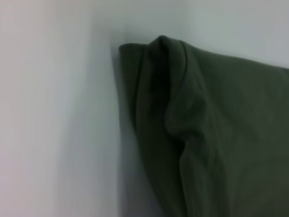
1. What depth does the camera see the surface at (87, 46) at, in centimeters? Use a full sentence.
Measured from the camera, the surface at (87, 46) is 17.7 cm away.
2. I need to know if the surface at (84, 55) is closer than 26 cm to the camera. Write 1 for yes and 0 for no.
1
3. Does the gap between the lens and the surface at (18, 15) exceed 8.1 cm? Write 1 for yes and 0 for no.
1
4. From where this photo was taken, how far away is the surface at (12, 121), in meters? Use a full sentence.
The surface at (12, 121) has a depth from the camera of 0.145 m.
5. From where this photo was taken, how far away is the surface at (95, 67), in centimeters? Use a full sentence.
Looking through the camera, the surface at (95, 67) is about 17.8 cm away.
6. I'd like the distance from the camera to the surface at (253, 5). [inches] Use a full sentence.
The z-distance from the camera to the surface at (253, 5) is 11.8 in.
